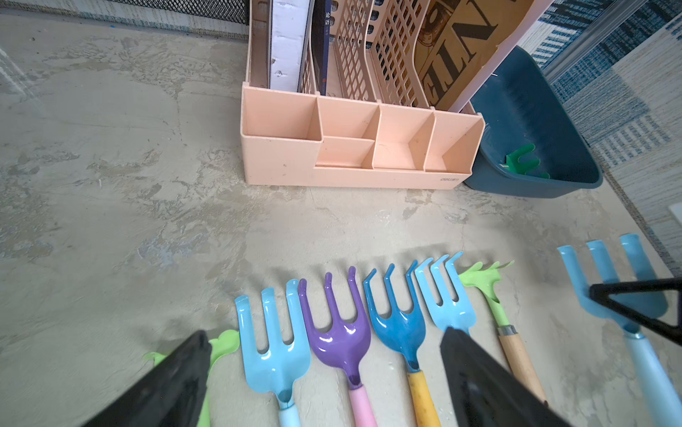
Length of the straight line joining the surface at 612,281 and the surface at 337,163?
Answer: ~0.342 m
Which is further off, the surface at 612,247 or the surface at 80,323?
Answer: The surface at 612,247
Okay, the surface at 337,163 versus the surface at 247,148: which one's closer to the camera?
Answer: The surface at 247,148
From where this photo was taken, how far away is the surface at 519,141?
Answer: ~0.494 m
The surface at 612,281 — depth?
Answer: ~0.269 m
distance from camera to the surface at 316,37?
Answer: ~0.332 m
